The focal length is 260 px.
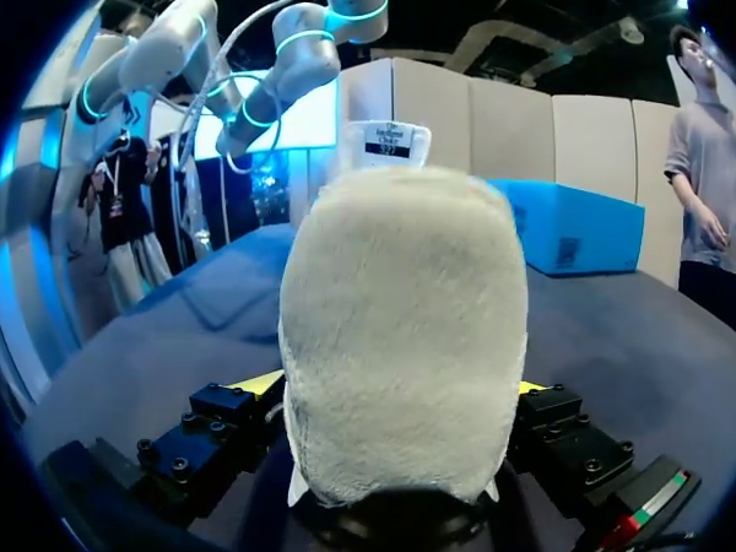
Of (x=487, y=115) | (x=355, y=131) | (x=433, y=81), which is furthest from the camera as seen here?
(x=487, y=115)

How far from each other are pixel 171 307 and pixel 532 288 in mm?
483

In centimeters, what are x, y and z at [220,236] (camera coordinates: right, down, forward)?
(-138.0, -37.3, 210.7)

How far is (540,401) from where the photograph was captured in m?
0.064

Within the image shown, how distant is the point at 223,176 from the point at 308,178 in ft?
2.173

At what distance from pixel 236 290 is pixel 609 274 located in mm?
619

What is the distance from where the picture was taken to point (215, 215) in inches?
81.41

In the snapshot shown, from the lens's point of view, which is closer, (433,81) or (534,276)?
(534,276)

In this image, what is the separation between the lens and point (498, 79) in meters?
3.410

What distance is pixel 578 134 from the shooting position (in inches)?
53.87

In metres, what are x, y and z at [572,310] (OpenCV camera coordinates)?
(0.231, 0.039, 0.224)

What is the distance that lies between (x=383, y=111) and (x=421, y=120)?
0.279 meters

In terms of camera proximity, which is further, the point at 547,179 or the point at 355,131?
the point at 547,179

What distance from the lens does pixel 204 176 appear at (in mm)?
1958

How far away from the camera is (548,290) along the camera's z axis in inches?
11.05

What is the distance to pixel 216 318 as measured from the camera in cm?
24.8

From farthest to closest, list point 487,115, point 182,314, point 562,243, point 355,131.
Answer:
1. point 487,115
2. point 562,243
3. point 182,314
4. point 355,131

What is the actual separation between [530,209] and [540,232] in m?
0.048

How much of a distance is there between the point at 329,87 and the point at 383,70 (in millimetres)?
417

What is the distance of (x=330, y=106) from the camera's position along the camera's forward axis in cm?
158.6

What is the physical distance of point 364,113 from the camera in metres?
1.611

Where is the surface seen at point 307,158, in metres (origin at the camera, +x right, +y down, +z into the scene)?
(-0.480, -0.903, 1.818)

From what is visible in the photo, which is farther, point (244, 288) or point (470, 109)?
point (470, 109)
